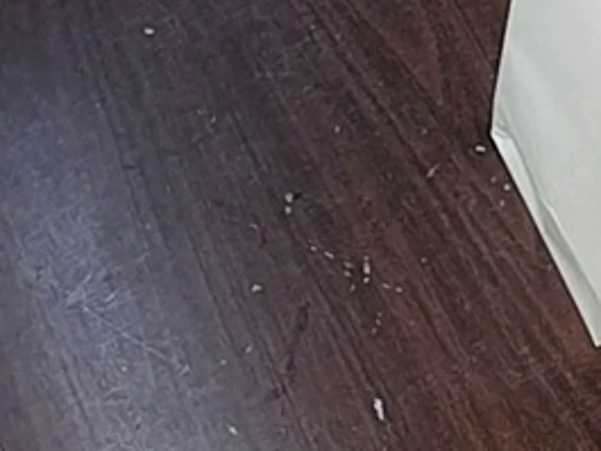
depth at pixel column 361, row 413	13in
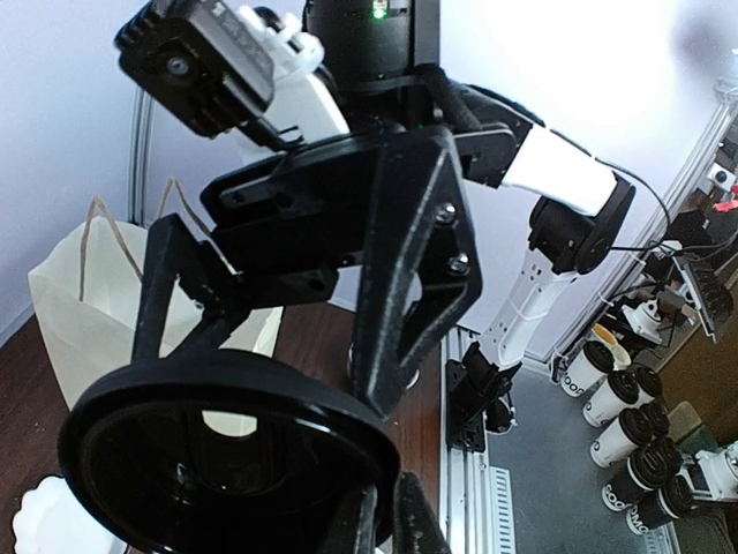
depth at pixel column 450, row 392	26in
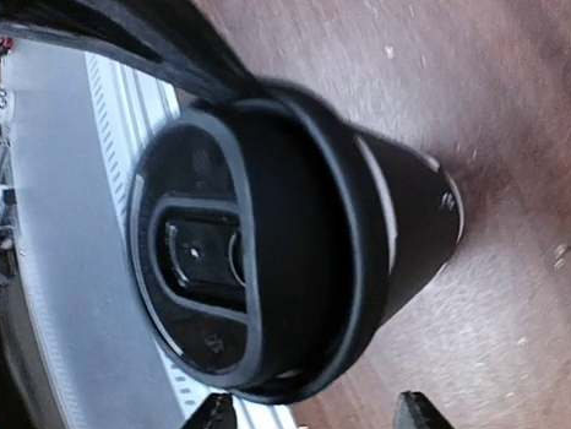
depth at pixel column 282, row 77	9in
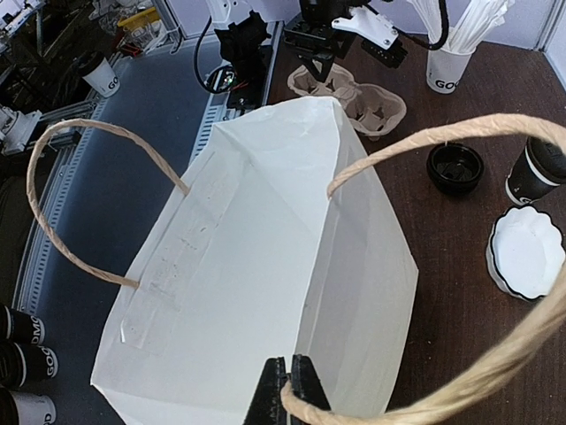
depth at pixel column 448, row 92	19in
